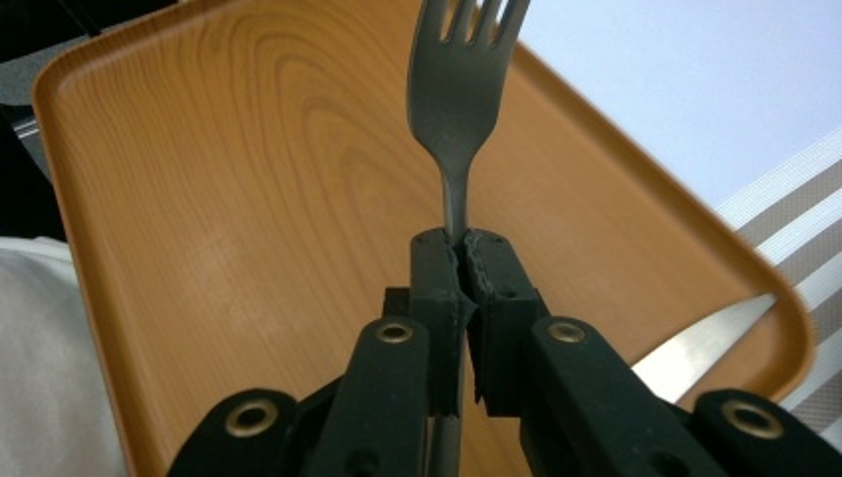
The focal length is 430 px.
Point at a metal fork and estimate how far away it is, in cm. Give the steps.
Pixel: (459, 58)
Edge pixels: (408, 100), (495, 124)
Apparent size = sqrt((495 - 408)^2 + (124 - 100)^2) = 90 px
Physical size ≈ 2.2 cm
Depth = focal length * physical size / apparent size = 430 * 2.2 / 90 = 10.5 cm
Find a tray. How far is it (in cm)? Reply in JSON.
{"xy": [247, 175], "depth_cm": 23.8}
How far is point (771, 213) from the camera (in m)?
0.212
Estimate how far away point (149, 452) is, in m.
0.176
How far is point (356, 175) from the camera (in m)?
0.232
